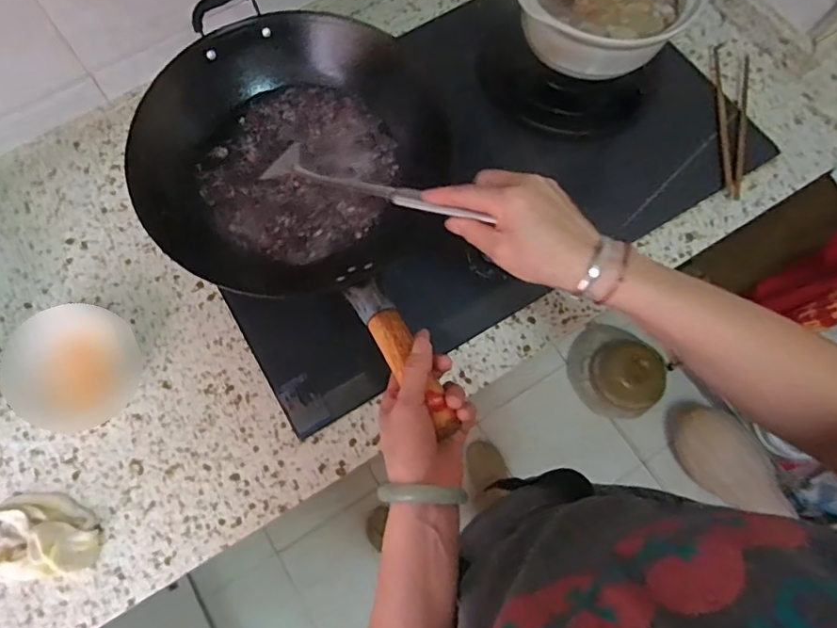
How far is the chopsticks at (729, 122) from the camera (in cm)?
72.1
